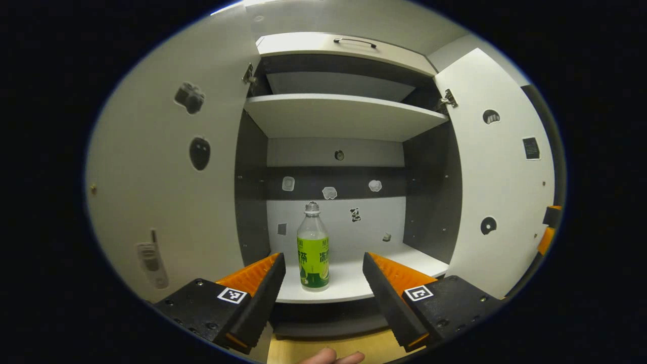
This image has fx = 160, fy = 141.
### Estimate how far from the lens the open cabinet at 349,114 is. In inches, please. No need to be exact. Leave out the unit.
13

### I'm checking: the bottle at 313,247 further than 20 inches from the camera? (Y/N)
N

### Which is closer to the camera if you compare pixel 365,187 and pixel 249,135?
pixel 249,135

